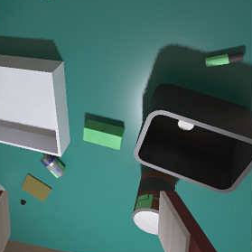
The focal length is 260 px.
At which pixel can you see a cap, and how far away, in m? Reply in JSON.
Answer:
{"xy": [184, 124], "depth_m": 0.506}

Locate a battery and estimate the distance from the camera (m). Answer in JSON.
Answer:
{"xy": [224, 59], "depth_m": 0.425}

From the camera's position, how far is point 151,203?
53.1 cm

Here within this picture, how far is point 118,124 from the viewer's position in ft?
1.832

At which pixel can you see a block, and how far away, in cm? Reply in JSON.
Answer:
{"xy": [103, 134], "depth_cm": 54.0}

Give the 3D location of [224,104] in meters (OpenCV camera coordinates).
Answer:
(0.156, -0.037, 0.469)

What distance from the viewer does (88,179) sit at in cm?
68.2

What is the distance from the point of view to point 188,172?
1.604 ft

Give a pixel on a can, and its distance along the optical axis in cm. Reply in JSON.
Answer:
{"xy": [151, 199], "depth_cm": 54.0}

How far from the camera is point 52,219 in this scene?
2.741 ft

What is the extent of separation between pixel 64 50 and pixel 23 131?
258 millimetres

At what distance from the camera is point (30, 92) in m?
0.553

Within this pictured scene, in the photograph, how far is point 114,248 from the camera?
840mm

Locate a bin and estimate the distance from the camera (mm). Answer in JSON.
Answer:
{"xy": [196, 144], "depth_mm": 542}

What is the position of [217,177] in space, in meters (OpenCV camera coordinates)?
(0.150, 0.086, 0.499)

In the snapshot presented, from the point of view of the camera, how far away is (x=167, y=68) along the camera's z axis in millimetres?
464
